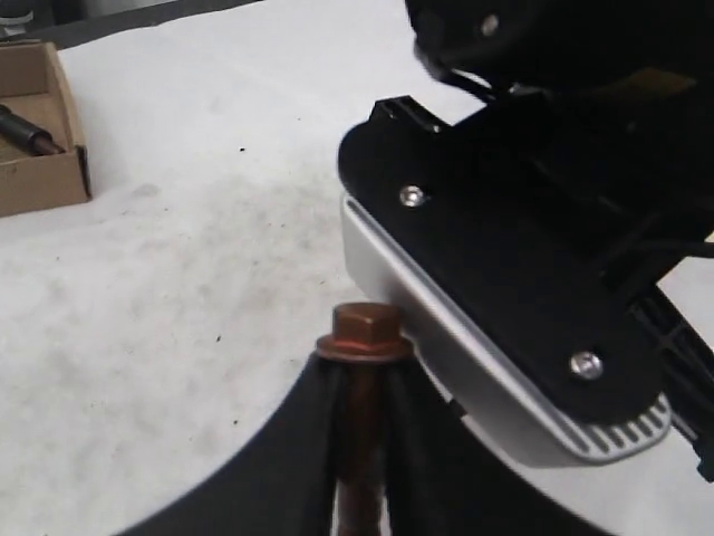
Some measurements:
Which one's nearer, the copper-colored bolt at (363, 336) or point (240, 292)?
copper-colored bolt at (363, 336)
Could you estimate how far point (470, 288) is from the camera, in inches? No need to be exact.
4
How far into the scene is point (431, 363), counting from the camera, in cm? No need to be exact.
11
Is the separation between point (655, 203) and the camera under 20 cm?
yes
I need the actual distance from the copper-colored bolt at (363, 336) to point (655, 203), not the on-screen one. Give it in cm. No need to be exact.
7
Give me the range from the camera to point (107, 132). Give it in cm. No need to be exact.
41
